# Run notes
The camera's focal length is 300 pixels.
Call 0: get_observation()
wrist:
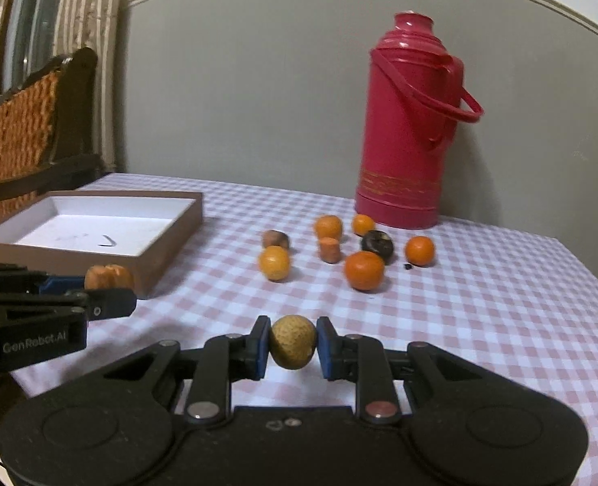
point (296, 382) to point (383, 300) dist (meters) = 0.132
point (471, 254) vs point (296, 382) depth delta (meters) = 0.205
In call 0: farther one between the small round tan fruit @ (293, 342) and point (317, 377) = point (317, 377)
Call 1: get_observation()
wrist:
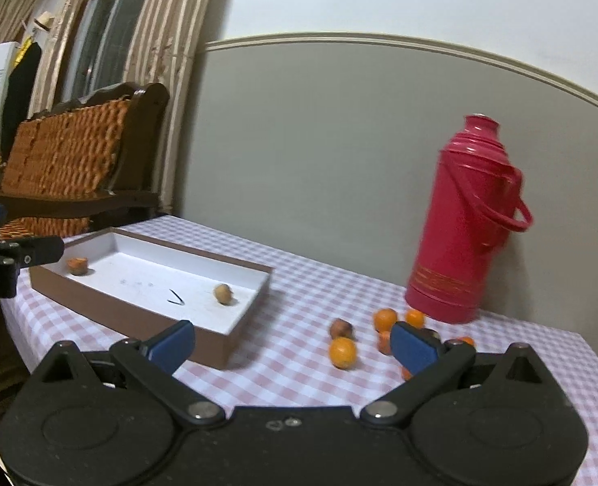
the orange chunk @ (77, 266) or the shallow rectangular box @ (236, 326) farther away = orange chunk
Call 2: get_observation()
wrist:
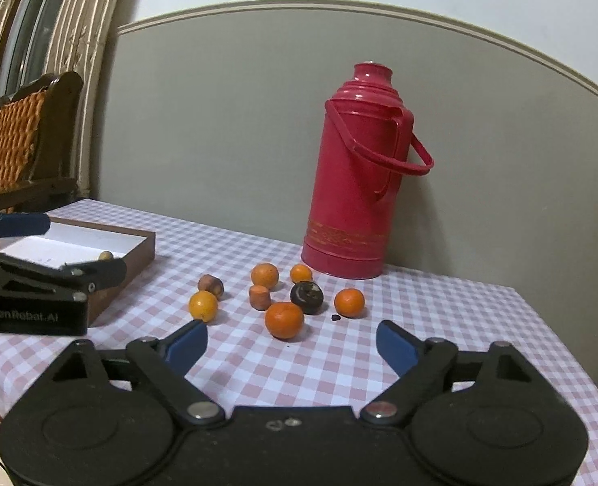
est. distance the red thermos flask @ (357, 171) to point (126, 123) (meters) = 0.674
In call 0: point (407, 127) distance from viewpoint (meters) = 0.407
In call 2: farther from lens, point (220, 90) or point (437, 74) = point (220, 90)
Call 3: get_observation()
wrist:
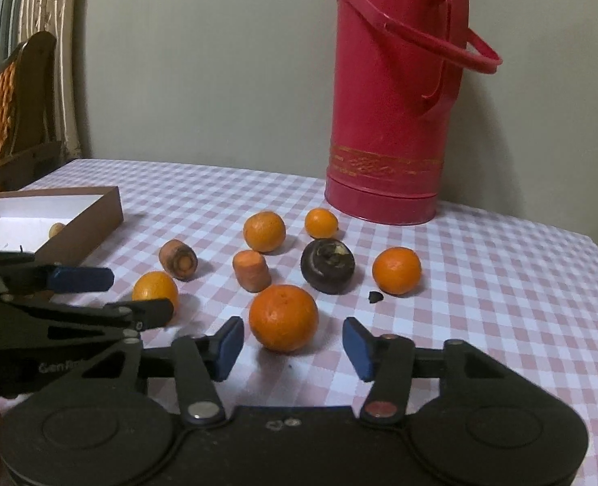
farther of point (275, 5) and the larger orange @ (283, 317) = point (275, 5)
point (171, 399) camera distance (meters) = 0.135
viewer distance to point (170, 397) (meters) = 0.136
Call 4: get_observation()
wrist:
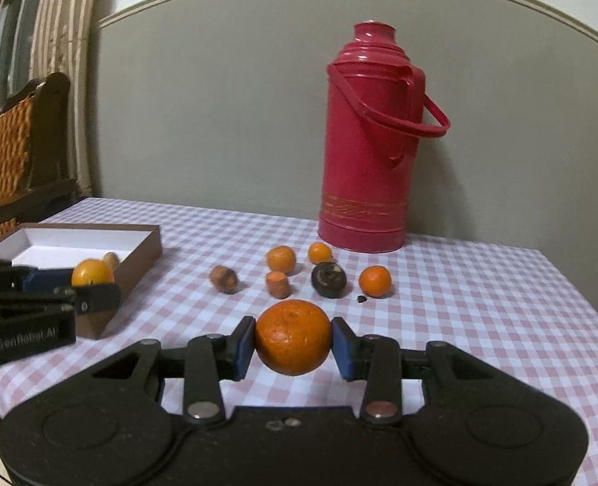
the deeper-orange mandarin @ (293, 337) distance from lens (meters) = 0.122
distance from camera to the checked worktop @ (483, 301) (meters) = 0.333
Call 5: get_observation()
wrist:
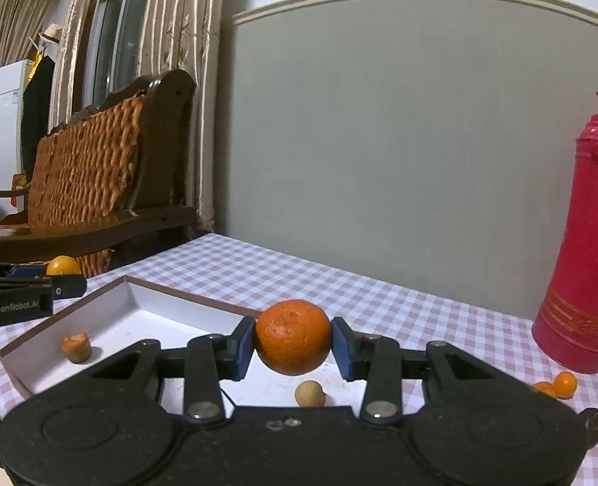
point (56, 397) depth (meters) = 0.045
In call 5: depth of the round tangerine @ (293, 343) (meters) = 0.119
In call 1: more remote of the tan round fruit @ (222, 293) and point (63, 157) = point (63, 157)
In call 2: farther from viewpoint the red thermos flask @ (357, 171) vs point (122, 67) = point (122, 67)
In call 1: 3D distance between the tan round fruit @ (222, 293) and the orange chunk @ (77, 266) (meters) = 0.241
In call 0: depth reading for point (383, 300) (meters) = 0.282
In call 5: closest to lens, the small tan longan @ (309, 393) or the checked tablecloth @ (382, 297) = small tan longan
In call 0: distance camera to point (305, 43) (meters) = 0.534
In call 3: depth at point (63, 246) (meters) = 0.214
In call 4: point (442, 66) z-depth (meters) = 0.452
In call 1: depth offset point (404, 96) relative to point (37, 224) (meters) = -0.274
